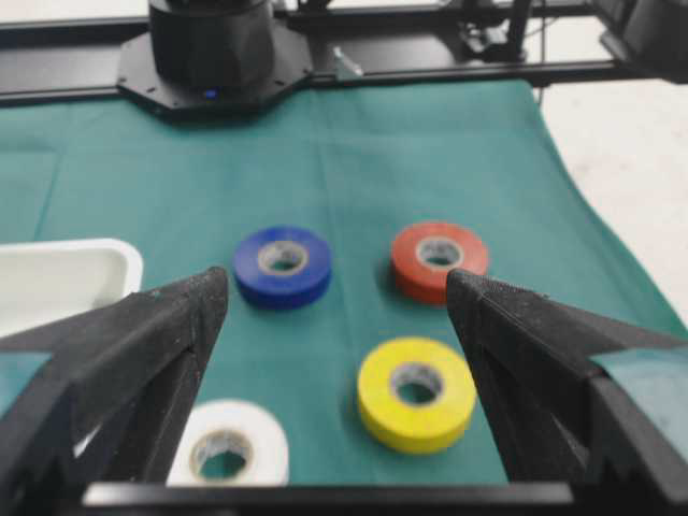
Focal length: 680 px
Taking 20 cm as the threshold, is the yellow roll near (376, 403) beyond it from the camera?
yes

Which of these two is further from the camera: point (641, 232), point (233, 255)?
point (641, 232)

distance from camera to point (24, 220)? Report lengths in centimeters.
57 cm

